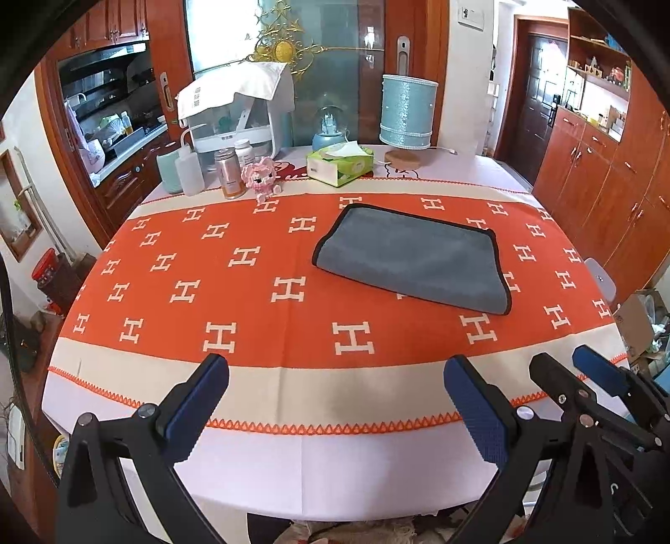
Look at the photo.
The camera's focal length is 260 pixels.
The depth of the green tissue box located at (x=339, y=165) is 0.496 m.
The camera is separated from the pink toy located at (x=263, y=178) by 0.483 m.
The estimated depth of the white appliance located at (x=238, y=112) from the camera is 0.543 m.
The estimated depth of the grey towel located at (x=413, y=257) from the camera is 0.374 m.
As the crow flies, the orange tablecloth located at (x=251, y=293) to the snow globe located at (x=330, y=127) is 0.496 m.
